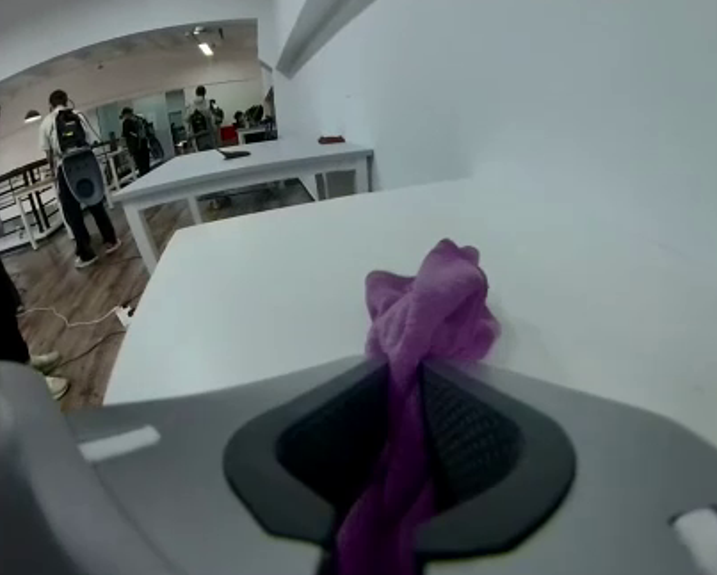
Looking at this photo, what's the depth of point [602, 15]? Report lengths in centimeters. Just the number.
14
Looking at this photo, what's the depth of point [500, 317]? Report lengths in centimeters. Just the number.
20
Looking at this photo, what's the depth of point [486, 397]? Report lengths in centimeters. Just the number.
8
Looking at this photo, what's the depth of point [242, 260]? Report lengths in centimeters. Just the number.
31
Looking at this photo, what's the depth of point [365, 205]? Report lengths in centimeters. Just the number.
41
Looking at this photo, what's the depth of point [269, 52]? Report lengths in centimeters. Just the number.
234
